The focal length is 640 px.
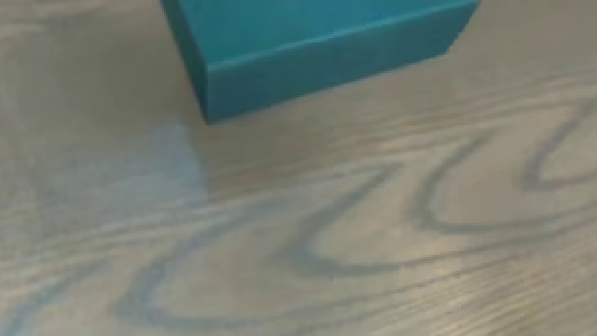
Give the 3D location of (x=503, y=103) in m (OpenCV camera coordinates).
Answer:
(0.166, -0.052, 0.510)

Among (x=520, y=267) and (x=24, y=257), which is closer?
(x=24, y=257)

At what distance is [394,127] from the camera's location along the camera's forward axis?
0.489m

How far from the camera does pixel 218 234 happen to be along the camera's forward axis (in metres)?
0.441

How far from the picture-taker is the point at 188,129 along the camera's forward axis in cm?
46.5

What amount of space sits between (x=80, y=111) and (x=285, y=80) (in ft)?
0.479

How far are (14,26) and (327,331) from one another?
311 mm

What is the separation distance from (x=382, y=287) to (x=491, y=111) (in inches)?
6.77

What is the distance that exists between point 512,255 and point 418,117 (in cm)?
12.6

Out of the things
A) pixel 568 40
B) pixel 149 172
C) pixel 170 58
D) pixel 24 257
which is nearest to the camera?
pixel 24 257

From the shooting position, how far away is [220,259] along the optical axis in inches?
17.15

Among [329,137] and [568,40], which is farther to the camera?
[568,40]

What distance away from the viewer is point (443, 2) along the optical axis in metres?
0.434

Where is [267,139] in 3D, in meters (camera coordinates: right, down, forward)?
(-0.022, -0.021, 0.471)

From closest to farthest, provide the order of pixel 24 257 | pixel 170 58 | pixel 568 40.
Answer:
pixel 24 257 < pixel 170 58 < pixel 568 40

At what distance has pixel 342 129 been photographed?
1.582 feet

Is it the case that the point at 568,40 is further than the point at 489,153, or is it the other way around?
the point at 568,40

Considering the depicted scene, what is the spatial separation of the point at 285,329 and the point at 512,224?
0.188m

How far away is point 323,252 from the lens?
44.8 centimetres

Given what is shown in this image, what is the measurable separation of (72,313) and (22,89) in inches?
6.34

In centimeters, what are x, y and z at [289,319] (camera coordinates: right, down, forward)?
(-0.5, 10.0, 42.8)

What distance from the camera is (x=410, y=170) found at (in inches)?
18.84

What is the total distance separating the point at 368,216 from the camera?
461 mm
